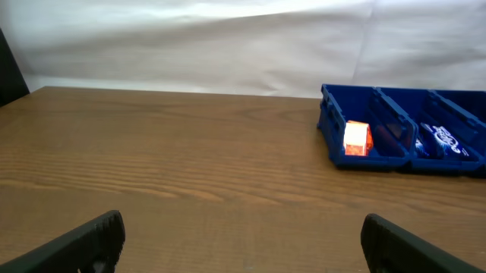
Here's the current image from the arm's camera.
i wonder if the blue box located at (358, 103) is wider than 6.6 cm Yes
I want the one farther from the camera, the blue box located at (358, 103) or the blue packet located at (443, 146). blue box
